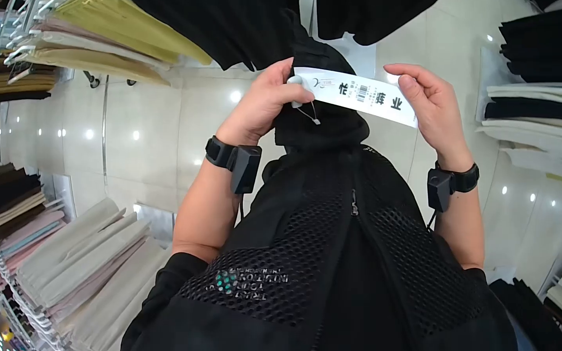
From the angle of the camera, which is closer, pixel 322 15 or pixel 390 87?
pixel 390 87

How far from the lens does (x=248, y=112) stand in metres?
0.30

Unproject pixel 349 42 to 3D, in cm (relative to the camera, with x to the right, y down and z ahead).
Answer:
(40.2, -81.1, 125.9)

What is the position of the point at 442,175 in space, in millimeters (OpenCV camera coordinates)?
(213, -1, 268)

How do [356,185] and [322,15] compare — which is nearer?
[356,185]

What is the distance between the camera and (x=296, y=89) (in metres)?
0.28

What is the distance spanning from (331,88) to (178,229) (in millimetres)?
317

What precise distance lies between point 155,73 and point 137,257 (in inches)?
46.26

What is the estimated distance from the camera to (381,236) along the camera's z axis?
23.5cm

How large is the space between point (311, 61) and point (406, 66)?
12.3cm

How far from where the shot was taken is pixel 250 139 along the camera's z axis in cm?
34.0

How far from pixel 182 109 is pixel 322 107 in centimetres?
140.3

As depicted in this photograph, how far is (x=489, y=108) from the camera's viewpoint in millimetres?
1071

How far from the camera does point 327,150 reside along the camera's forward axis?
37.2 cm

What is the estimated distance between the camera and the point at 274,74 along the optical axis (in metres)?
0.30

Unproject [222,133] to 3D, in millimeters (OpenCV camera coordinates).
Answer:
(-82, -59, 327)

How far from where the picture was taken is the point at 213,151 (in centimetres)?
33.1

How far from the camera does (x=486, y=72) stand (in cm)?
110.3

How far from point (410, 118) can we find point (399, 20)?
2.229 feet

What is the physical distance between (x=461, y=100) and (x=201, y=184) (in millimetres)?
1660
